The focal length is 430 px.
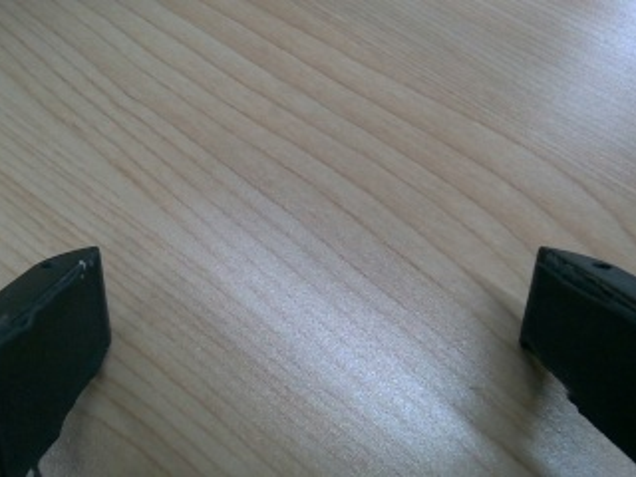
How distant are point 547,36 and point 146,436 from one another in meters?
0.17

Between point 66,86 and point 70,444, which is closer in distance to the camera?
point 70,444

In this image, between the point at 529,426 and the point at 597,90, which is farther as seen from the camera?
the point at 597,90

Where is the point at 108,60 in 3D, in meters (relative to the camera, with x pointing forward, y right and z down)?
(0.132, -0.067, -0.057)

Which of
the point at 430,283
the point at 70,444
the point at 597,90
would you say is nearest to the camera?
the point at 70,444

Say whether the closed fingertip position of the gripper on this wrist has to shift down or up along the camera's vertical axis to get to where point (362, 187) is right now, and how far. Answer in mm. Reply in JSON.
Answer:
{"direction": "up", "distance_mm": 20}

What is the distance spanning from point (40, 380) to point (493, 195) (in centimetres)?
11.0

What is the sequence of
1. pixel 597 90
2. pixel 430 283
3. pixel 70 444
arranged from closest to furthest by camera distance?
1. pixel 70 444
2. pixel 430 283
3. pixel 597 90

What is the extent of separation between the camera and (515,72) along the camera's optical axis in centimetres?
14.1

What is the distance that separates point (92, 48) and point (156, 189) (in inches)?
2.42

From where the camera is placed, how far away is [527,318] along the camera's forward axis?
0.314 ft

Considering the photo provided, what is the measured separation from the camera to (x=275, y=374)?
0.309ft

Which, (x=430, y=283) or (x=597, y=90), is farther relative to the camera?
(x=597, y=90)

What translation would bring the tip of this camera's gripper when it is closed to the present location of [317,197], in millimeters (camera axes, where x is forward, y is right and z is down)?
(2, 2, -17)

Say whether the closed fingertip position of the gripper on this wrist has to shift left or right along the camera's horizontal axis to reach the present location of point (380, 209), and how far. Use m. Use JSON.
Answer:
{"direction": "right", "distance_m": 0.018}

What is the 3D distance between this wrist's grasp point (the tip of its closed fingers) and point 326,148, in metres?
0.03

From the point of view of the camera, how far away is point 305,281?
10.4 cm

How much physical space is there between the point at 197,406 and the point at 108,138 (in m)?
0.08

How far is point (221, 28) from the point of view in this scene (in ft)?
0.46

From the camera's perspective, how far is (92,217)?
0.11 m

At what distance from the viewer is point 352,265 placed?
107 mm

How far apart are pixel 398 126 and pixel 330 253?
4.6 centimetres

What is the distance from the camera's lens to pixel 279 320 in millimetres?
99

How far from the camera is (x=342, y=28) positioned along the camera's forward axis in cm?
14.5

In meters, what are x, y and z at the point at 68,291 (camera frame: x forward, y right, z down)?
(0.065, -0.040, 0.008)

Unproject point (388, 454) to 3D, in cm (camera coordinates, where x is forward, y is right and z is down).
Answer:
(8.9, 1.4, 4.4)

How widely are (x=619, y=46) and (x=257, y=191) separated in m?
0.13
